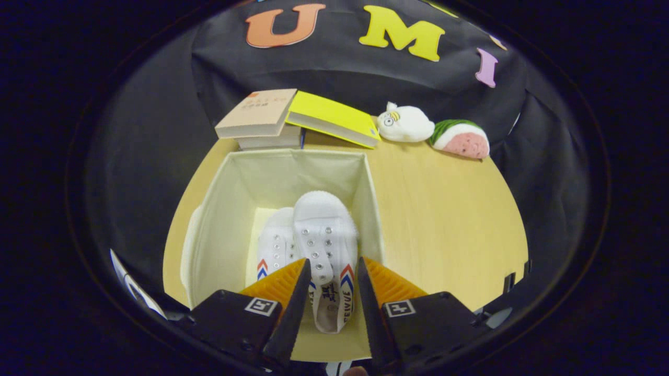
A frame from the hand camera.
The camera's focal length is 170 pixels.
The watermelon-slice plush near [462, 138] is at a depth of 43.3 centimetres.
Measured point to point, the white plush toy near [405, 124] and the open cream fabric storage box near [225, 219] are 51.4 centimetres apart.
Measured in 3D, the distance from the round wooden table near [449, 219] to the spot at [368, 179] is 29.0 centimetres.
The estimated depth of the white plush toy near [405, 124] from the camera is 43.7 centimetres.
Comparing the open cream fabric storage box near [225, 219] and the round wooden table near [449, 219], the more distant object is the round wooden table.
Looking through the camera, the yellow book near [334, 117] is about 40.6 centimetres away.
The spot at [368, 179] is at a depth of 19.6 centimetres.
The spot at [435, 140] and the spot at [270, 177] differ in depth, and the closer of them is the spot at [270, 177].
